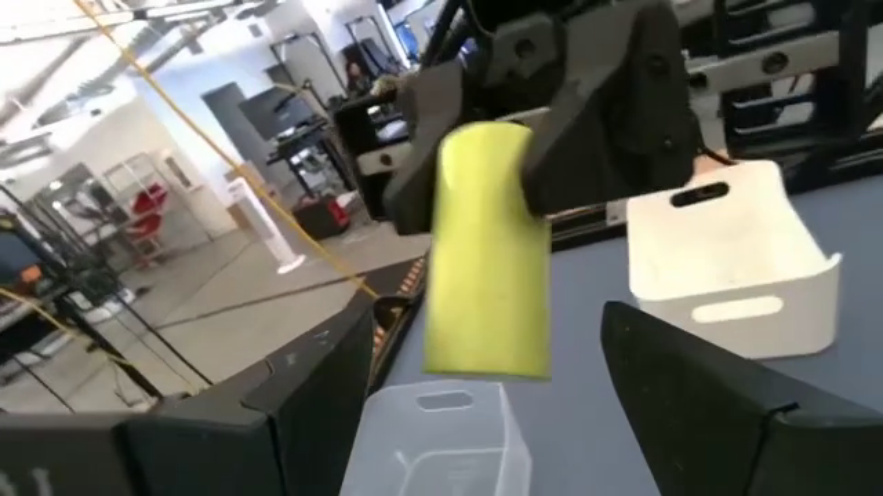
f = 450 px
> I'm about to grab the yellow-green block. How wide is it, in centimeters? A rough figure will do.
3
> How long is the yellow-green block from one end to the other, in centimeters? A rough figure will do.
6
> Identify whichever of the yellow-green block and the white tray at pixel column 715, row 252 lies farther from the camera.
white tray
